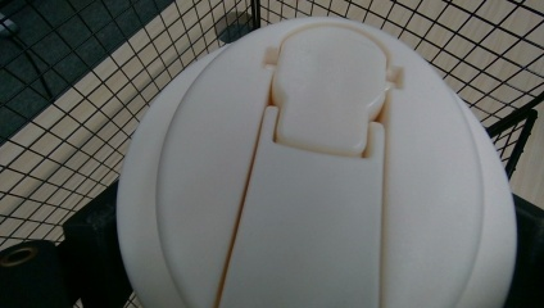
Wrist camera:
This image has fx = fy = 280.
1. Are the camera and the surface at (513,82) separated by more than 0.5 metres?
no
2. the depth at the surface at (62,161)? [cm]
about 25.5 centimetres
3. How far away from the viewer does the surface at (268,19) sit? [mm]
about 322 millimetres
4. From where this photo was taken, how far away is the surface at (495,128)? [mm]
about 178 millimetres
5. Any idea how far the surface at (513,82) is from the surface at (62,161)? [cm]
about 45.0 centimetres
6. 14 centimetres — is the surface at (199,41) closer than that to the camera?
no
